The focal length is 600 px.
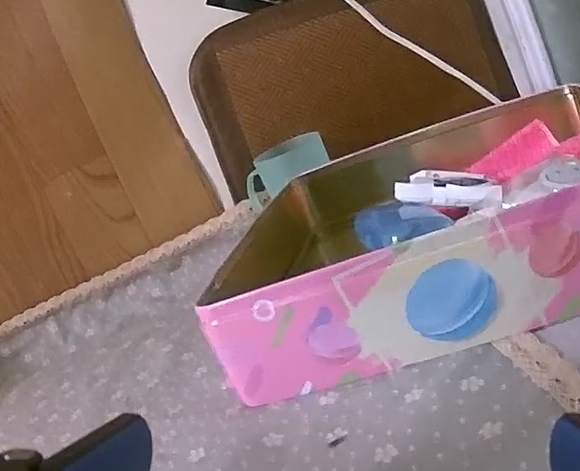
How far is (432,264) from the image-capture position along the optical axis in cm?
29.1

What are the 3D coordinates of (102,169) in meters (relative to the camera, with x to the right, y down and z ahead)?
(-0.217, -0.078, 0.673)

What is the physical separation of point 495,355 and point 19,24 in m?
0.611

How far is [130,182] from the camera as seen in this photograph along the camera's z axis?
2.241 ft

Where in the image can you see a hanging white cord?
(363, 11)

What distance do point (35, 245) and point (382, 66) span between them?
458mm

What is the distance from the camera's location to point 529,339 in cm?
28.7

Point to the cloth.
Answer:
[518,151]

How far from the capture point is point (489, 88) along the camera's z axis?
0.710 metres

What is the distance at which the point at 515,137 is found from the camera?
0.547 metres

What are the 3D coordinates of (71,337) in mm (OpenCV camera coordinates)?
(-266, 119, 690)

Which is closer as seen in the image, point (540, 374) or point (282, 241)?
point (540, 374)

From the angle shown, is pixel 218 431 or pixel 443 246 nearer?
pixel 443 246

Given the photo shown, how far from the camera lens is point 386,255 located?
0.295 m

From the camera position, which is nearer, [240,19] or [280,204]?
[280,204]

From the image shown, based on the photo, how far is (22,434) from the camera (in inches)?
18.26

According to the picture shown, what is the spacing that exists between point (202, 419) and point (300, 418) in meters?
0.074

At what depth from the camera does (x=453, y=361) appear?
29.8 centimetres

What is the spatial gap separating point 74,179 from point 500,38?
1.787 feet
